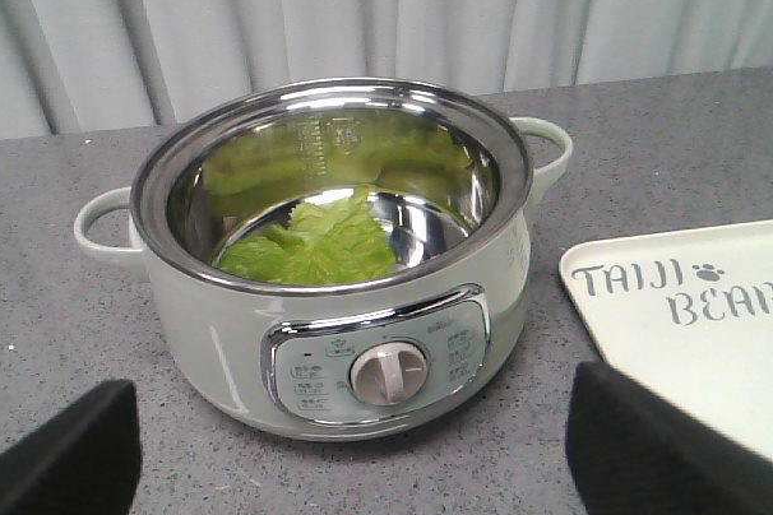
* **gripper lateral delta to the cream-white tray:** right: 23.4 cm
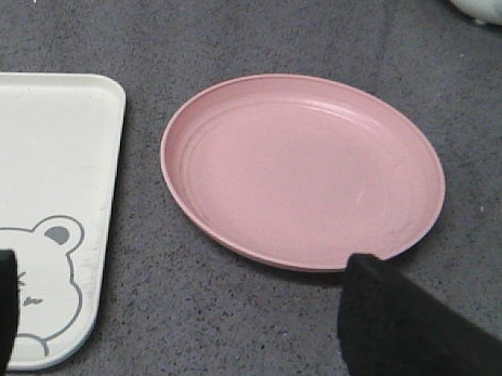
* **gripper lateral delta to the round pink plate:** right: 9.4 cm
